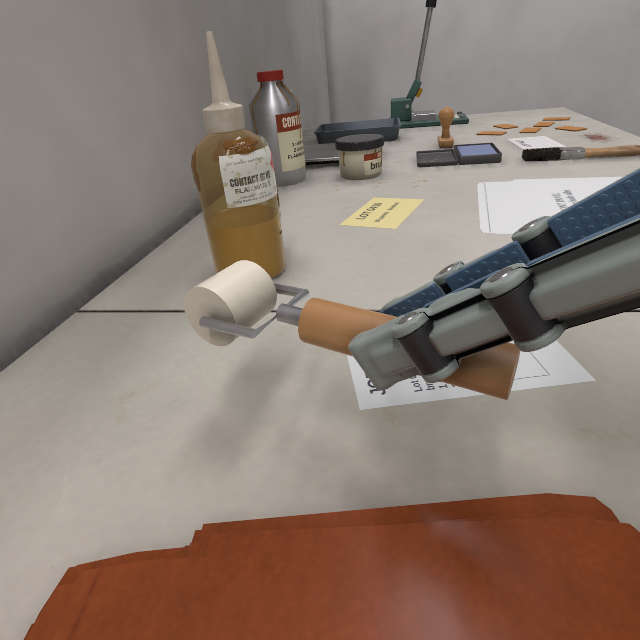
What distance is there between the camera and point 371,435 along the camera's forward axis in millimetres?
264

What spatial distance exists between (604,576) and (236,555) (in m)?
0.135

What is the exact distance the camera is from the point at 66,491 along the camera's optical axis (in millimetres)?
248

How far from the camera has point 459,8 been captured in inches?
68.42

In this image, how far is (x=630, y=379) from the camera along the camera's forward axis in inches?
11.22

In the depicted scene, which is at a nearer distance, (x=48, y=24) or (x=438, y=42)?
(x=48, y=24)

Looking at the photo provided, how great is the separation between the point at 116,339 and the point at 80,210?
0.573ft

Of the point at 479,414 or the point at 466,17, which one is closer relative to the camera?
the point at 479,414

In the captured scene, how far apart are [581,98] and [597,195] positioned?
2.063 metres

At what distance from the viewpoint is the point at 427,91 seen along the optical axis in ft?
6.210

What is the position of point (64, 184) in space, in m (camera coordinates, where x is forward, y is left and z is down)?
(0.454, 0.251, -0.133)

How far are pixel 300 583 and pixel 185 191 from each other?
2.091 ft

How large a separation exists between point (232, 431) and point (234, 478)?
0.121ft

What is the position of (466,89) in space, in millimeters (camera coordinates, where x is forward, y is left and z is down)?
(1867, -592, -931)

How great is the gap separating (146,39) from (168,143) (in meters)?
0.126

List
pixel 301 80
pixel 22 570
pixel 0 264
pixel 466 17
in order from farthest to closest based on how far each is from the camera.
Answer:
pixel 466 17, pixel 301 80, pixel 0 264, pixel 22 570

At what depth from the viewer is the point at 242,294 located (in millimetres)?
247

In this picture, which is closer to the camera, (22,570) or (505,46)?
(22,570)

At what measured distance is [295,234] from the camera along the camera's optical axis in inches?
22.76

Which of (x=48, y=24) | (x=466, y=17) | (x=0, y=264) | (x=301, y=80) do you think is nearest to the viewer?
(x=0, y=264)

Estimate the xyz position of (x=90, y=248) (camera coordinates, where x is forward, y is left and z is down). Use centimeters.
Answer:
(49.2, 24.4, -7.6)

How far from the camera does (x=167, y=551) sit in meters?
0.190

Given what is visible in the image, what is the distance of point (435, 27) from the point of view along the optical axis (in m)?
1.780
